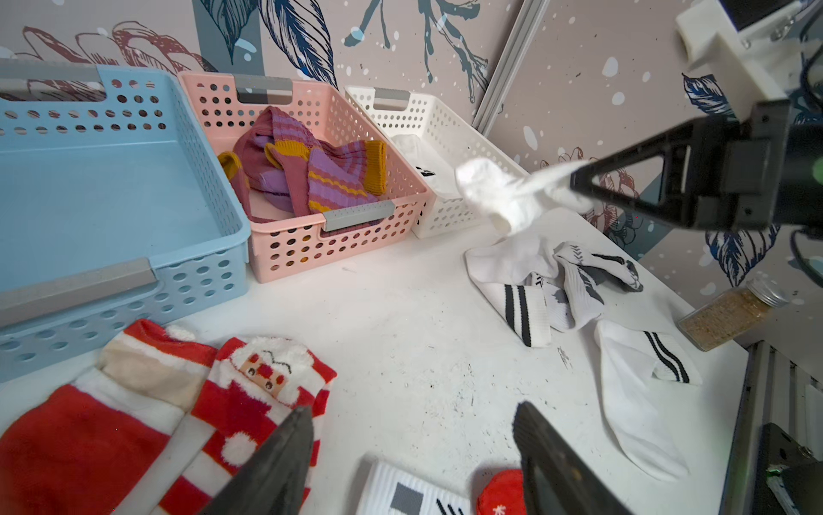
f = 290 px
Say the Santa sock at <267, 376> is blown leftward. Does it drift toward the middle or the edge of the image? The edge
To measure how far the Santa sock at <267, 376> is from the gripper, holding the tape's zero end at the Santa sock at <267, 376>, which way would the tape run as seen from the camera, right or left? Right
